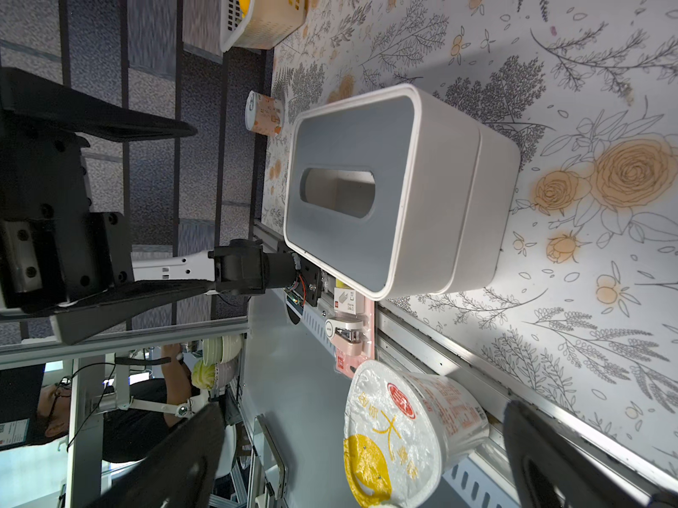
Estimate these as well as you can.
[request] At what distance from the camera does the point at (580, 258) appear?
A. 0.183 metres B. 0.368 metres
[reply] A
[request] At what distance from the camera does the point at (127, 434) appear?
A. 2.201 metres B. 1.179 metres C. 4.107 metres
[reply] B
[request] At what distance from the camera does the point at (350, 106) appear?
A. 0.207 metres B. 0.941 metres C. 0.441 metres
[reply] A
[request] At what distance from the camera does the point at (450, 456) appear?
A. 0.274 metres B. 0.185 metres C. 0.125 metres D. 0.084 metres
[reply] B
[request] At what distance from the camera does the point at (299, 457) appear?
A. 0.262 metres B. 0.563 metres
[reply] B
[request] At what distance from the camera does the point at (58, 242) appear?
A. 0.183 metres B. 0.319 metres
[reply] A
